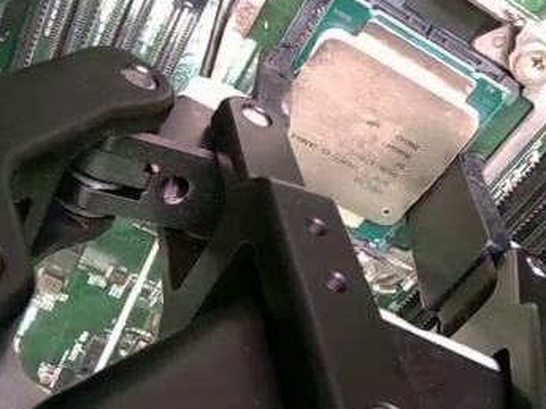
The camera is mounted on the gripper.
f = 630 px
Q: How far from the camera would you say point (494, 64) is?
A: approximately 137mm
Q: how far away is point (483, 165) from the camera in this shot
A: approximately 151mm
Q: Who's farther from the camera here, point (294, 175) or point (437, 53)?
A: point (437, 53)
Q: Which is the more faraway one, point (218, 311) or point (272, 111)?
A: point (272, 111)
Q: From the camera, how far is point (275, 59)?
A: approximately 139mm
